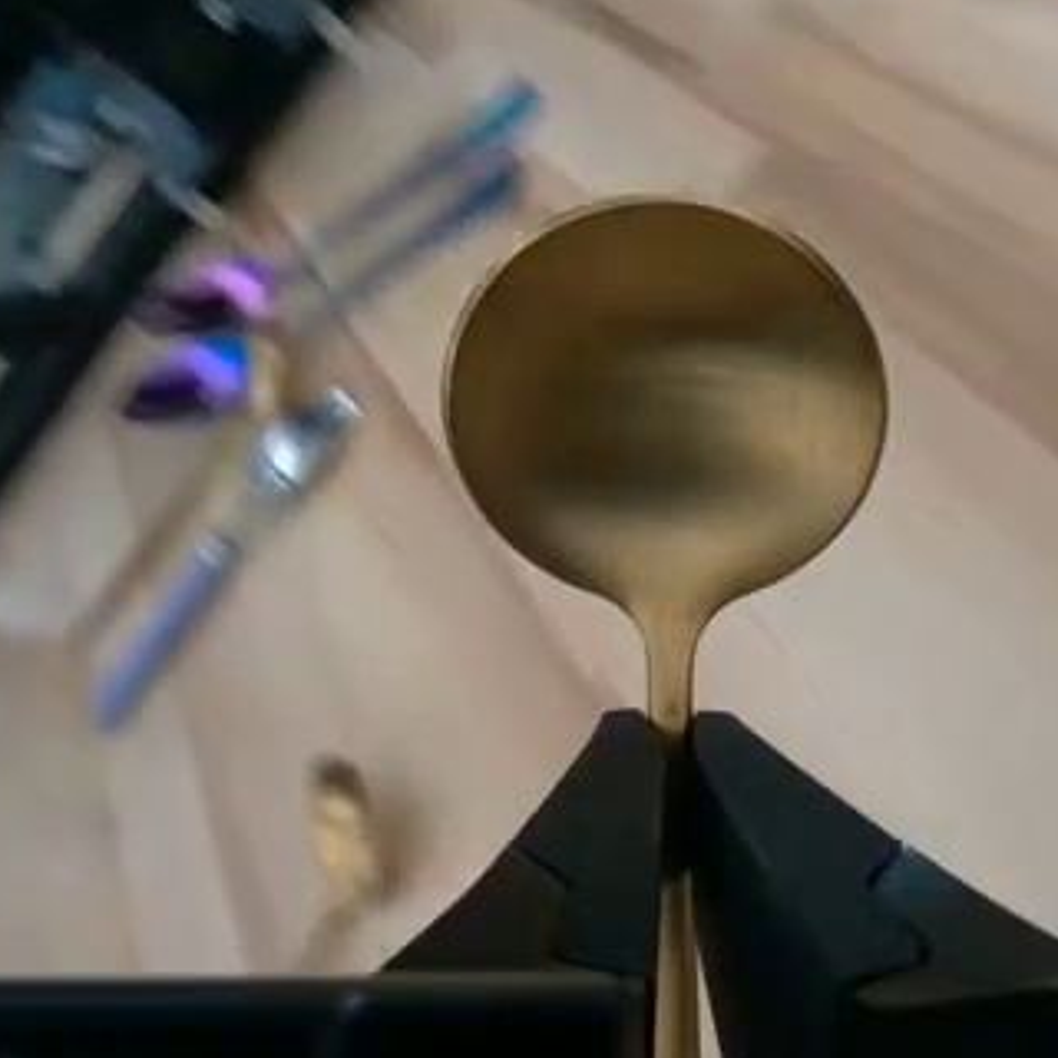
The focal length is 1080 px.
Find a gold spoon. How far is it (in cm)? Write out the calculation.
Location: (662, 398)
Endpoints: (536, 235), (795, 569)
Size in the image = √((795 − 536)² + (569 − 235)²) = 423 px
Physical size ≈ 4.1 cm
Depth = focal length × physical size / size in the image = 1080 × 4.1 / 423 = 10.5 cm
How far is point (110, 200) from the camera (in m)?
0.612
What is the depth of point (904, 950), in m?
0.061
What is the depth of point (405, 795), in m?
0.296
